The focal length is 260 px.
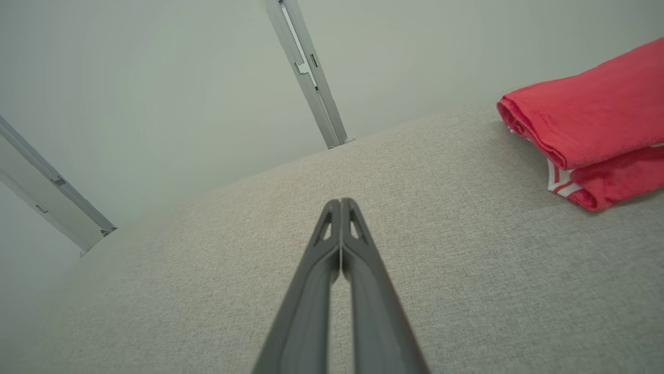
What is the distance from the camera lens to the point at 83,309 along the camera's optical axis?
355 mm

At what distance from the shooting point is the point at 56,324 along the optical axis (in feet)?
1.158

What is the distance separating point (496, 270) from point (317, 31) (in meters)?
0.683

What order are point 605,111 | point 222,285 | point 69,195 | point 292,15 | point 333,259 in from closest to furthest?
point 333,259 < point 605,111 < point 222,285 < point 292,15 < point 69,195

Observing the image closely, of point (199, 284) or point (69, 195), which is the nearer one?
point (199, 284)

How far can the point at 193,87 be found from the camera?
0.736 m

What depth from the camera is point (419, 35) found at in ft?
2.149

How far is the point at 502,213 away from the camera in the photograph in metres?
0.223

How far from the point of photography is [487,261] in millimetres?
196

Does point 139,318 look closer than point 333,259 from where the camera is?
No

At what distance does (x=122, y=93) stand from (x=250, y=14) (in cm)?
46.1

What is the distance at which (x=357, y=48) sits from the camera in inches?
26.76

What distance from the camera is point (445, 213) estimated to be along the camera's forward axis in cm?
24.4

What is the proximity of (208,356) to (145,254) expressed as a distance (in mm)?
271

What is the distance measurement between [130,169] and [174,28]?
529 mm

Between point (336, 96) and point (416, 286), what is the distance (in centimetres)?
64.9

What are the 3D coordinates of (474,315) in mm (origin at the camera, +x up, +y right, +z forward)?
(-89, 98, 173)

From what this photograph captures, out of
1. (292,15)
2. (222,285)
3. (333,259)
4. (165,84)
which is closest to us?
(333,259)

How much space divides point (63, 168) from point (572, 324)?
4.457ft

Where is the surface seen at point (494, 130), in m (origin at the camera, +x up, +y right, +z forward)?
(0.070, 0.209, 0.326)

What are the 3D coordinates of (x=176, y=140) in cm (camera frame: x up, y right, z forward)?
(14.6, -51.0, 83.0)

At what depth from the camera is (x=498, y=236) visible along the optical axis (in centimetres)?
20.8

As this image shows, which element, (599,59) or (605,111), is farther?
(599,59)
